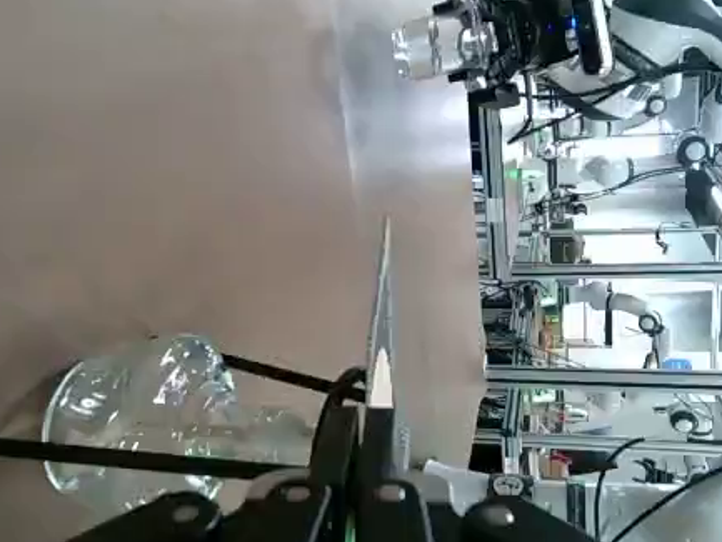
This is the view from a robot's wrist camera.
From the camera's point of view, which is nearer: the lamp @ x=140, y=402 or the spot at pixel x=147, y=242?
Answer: lamp @ x=140, y=402
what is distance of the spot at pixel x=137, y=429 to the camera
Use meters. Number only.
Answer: 0.259
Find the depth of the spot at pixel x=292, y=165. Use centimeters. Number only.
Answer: 48.3
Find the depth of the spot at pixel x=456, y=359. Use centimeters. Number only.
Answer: 113.7
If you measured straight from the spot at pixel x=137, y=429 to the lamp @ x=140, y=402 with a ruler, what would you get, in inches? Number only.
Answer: 0.4
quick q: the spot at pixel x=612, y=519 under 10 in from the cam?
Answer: No
